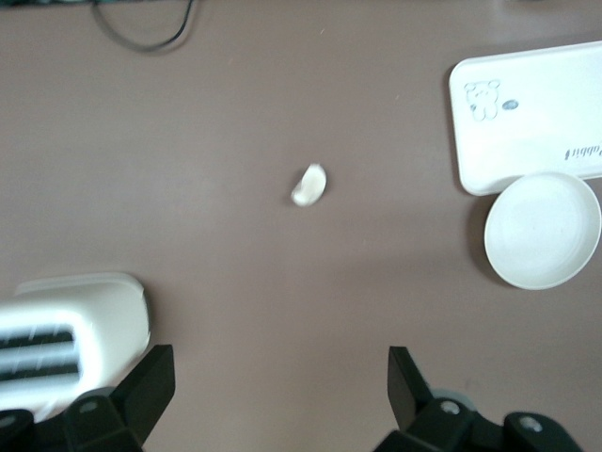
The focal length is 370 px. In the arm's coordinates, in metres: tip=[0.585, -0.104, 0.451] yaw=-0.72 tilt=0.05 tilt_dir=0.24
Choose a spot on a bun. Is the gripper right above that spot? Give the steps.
Bun: pixel (308, 185)
Going straight down, the gripper lands at: (291, 253)
Error right in the picture: about 0.031 m
Error up in the picture: about 0.111 m
Picture right, in the arm's axes = (cos(yaw), sin(yaw)) = (cos(-0.72), sin(-0.72)) = (0.752, -0.659)
Picture up, in the arm's axes = (-sin(yaw), cos(yaw)) = (0.659, 0.752)
Move = error right * picture right + error up * picture up = 0.031 * (0.752, -0.659) + 0.111 * (0.659, 0.752) = (0.096, 0.063) m
New position = tip + move = (0.585, -0.104) + (0.096, 0.063) = (0.681, -0.041) m
Length of the move = sqrt(0.096^2 + 0.063^2) = 0.115 m
Lined up (within 0.02 m)? 0.115 >= 0.02, so no
